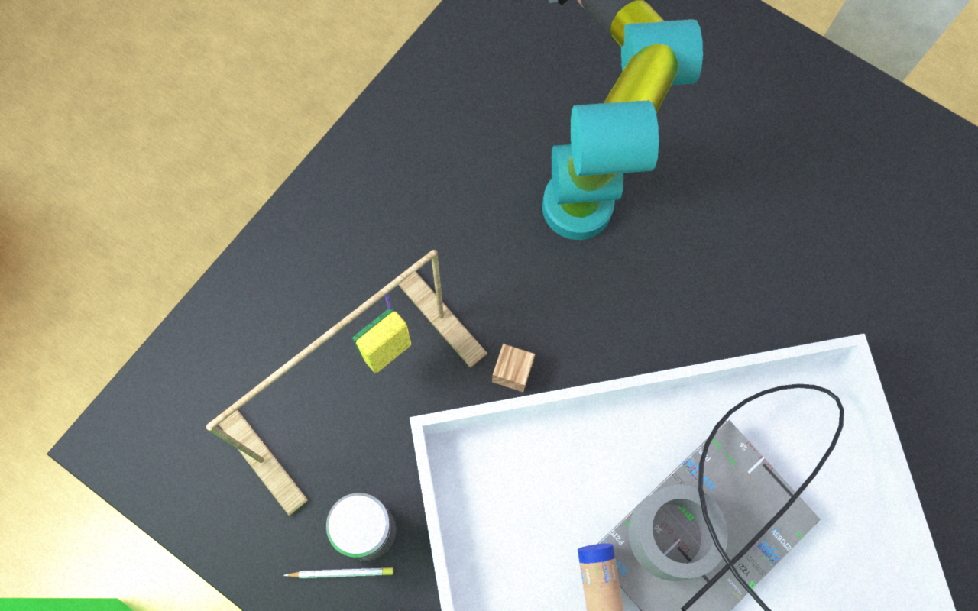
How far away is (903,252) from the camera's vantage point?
129.9cm

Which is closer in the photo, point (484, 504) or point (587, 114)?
point (587, 114)

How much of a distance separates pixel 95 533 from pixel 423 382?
0.993 metres

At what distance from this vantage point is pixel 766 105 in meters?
1.368

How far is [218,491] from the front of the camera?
117.9cm

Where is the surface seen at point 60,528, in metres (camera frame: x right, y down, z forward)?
(-0.866, 0.452, 1.831)

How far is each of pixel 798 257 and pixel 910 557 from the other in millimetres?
424

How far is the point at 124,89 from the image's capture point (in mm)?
2141

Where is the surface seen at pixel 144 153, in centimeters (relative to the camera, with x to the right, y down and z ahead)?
(-79.6, -35.0, 209.0)

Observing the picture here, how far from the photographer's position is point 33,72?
215.1 centimetres

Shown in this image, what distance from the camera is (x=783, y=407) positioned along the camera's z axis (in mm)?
1223

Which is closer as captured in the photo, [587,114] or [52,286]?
[587,114]

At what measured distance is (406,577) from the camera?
1150 millimetres

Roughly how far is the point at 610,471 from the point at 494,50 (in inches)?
25.92

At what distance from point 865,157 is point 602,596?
0.756m

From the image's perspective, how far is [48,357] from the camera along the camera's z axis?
1939 millimetres

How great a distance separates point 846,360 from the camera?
3.988ft

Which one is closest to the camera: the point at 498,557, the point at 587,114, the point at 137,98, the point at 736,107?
the point at 587,114

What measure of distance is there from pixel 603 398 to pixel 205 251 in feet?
3.818

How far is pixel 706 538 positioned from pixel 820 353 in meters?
0.290

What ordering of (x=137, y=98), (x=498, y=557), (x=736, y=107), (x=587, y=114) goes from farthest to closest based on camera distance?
(x=137, y=98), (x=736, y=107), (x=498, y=557), (x=587, y=114)

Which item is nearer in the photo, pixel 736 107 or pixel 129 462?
pixel 129 462

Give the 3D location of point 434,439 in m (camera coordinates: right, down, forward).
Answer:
(-0.072, 0.178, 1.202)
